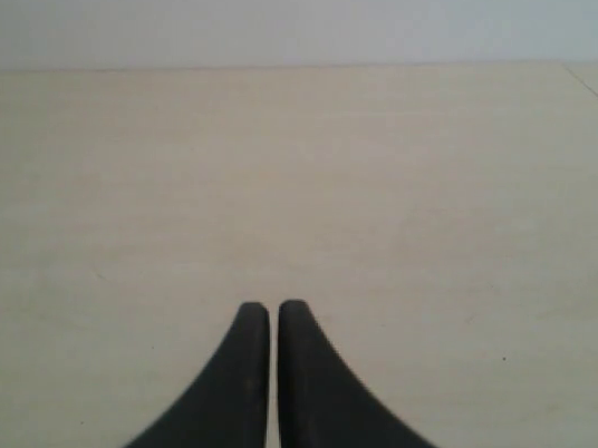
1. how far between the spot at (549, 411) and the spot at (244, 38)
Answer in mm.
Around 496 mm
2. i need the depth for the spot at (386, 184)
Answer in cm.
Around 46.5 cm
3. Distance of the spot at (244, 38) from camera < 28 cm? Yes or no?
No
